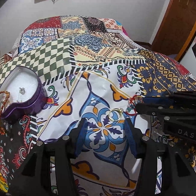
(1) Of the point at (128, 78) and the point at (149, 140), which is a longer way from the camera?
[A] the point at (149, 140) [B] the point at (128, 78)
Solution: [B]
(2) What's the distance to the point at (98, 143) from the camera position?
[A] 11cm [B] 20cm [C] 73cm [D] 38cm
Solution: [A]
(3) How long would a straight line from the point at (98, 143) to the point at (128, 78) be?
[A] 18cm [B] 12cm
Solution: [B]
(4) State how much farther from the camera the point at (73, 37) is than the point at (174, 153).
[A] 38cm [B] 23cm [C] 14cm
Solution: [C]
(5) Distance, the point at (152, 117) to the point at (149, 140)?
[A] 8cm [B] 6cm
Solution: [A]
